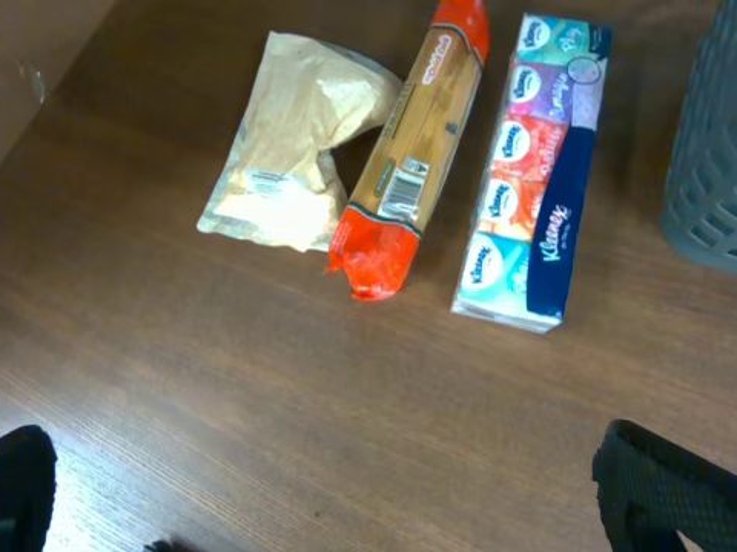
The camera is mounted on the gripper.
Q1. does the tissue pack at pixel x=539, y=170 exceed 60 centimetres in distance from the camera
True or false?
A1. False.

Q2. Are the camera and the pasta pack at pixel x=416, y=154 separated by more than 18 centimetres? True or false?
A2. True.

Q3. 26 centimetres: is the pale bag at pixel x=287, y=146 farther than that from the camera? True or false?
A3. True.

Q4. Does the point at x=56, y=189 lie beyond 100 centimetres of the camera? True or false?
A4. False.

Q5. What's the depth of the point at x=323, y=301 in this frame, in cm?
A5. Roughly 42.3 centimetres.

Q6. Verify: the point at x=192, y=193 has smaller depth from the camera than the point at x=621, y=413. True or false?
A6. False.

